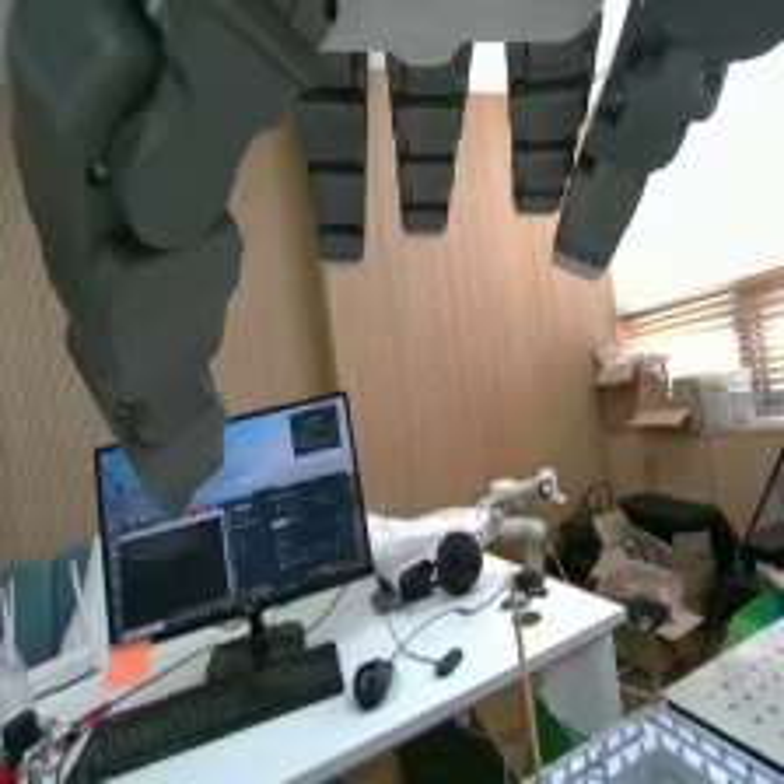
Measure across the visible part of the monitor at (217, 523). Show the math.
Physical span ≈ 52.6 cm
Edge pixels: (107, 549), (359, 490)
Span in pixels = √((359 - 107)² + (549 - 490)²) = 259 px
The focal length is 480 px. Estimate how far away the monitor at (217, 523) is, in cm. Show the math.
Distance from the camera = focal length · physical span / span in pixels = 480 · 52.6 / 259 = 97.5 cm
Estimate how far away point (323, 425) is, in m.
1.103
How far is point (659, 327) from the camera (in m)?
3.220
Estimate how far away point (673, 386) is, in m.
3.052
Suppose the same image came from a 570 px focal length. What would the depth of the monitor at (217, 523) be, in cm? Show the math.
Distance from the camera = focal length · physical span / span in pixels = 570 · 52.6 / 259 = 115.8 cm
